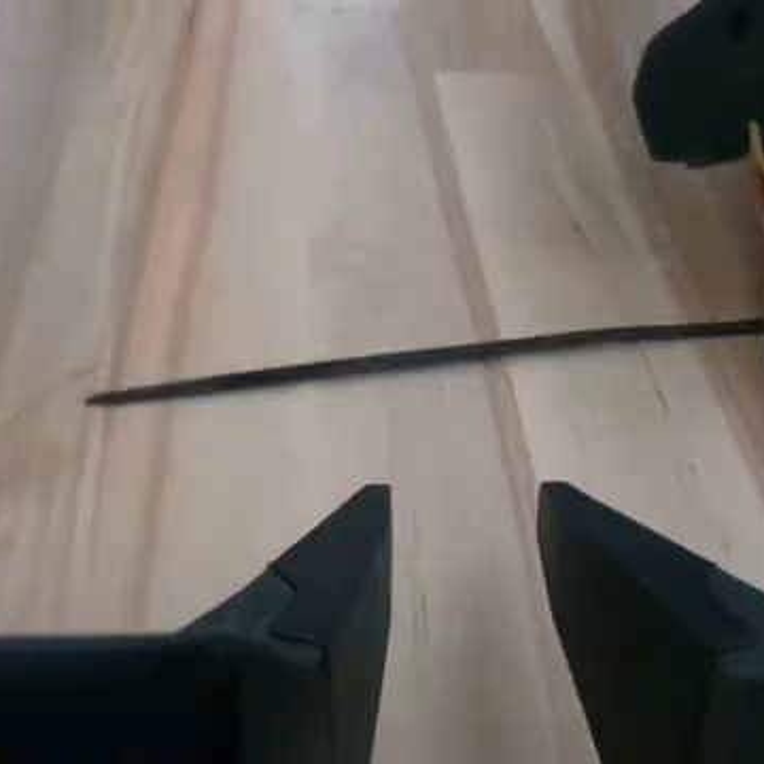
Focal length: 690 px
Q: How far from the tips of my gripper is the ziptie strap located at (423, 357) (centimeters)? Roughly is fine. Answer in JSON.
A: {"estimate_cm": 6}
